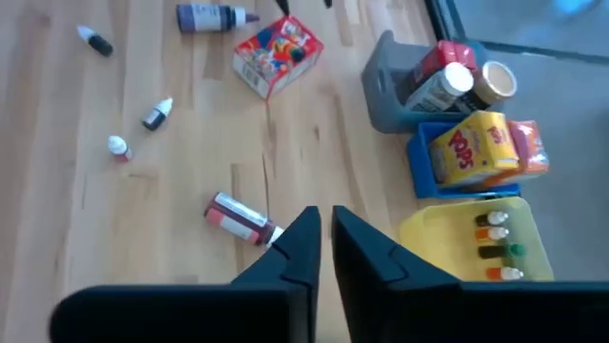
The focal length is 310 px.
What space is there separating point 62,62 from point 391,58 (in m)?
0.47

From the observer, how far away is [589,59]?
2.21m

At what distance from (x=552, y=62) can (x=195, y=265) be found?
2.66m

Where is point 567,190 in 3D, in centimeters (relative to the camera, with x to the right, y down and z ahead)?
(149.7, 10.8, 173.1)

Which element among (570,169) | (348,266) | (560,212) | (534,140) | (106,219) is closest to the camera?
(348,266)

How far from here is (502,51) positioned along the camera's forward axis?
2.00 m

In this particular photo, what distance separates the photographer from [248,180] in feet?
1.34

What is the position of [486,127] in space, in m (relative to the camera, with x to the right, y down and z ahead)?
(0.228, -0.054, 0.382)

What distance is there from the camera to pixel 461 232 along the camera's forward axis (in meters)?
0.47

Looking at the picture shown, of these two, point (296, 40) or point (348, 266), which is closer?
point (348, 266)

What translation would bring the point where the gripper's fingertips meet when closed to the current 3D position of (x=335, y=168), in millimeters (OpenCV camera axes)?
(37, -23, 340)

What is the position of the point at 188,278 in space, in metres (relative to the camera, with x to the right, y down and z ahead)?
(-0.130, 0.123, 0.354)

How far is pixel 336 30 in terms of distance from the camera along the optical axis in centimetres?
53.6

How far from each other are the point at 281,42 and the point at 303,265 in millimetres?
432

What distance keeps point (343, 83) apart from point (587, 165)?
2.13m

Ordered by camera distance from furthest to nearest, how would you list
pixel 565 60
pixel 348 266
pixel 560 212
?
pixel 565 60, pixel 560 212, pixel 348 266

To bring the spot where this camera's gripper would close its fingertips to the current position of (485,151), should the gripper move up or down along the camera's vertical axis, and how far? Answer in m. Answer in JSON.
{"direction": "up", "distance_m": 0.043}

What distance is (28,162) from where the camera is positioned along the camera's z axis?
1.135ft

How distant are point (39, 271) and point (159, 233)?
0.12 meters

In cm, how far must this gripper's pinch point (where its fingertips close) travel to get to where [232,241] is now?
29.5

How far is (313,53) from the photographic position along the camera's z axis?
1.507 ft

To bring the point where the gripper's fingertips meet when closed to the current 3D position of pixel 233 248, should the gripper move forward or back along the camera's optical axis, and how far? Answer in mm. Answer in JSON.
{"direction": "forward", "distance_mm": 268}

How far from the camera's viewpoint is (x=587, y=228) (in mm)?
1676

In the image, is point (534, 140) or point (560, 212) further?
point (560, 212)

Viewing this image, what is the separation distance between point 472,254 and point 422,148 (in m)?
0.18

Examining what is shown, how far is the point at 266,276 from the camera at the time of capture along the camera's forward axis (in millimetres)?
61

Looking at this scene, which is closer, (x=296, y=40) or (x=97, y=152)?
(x=97, y=152)
